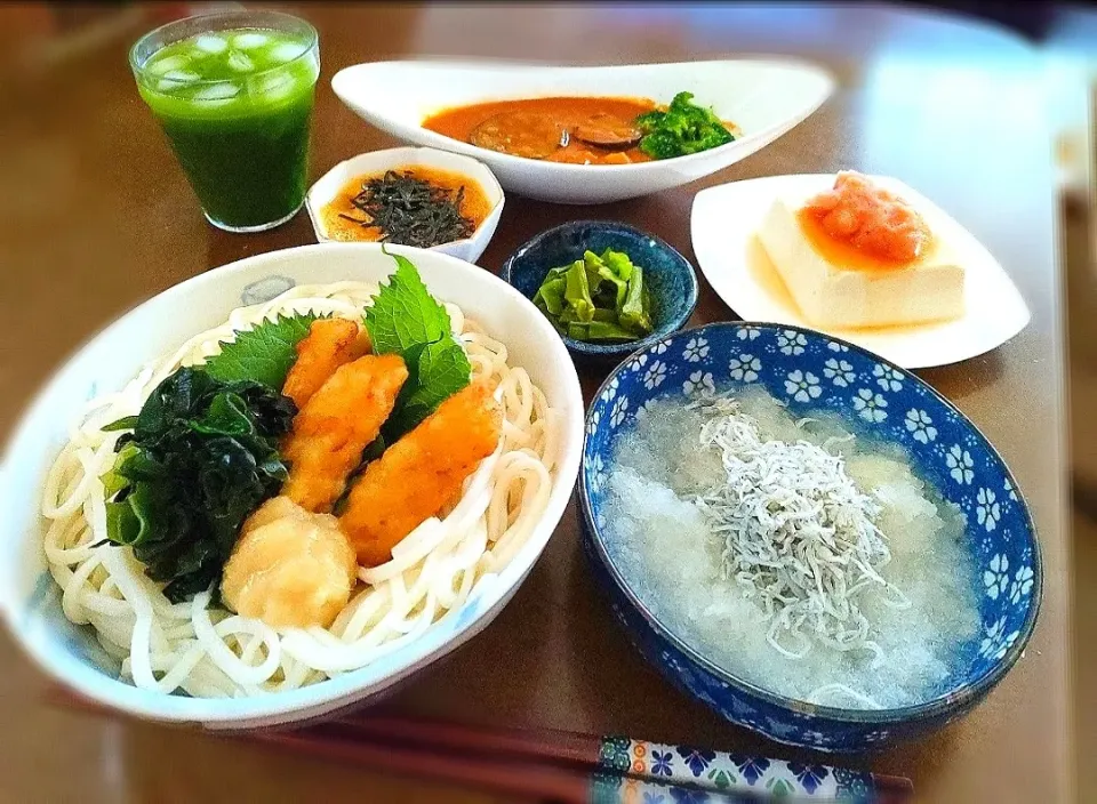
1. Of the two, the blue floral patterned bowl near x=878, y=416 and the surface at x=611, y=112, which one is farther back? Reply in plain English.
As for the blue floral patterned bowl near x=878, y=416 and the surface at x=611, y=112, the farther away is the surface at x=611, y=112.
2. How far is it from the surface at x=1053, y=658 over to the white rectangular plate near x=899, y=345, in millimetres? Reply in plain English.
The white rectangular plate near x=899, y=345 lies at a distance from the surface at x=1053, y=658 of about 144 mm.
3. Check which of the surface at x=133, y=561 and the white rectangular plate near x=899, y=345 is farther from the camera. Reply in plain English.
Between the surface at x=133, y=561 and the white rectangular plate near x=899, y=345, the object deeper in the scene is the white rectangular plate near x=899, y=345.
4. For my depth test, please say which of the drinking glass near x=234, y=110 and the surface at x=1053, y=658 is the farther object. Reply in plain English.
Comparing how far the drinking glass near x=234, y=110 and the surface at x=1053, y=658 are from the camera, the farther is the drinking glass near x=234, y=110.
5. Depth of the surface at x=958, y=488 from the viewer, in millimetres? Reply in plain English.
In this image, the depth of the surface at x=958, y=488 is roughly 366 mm.
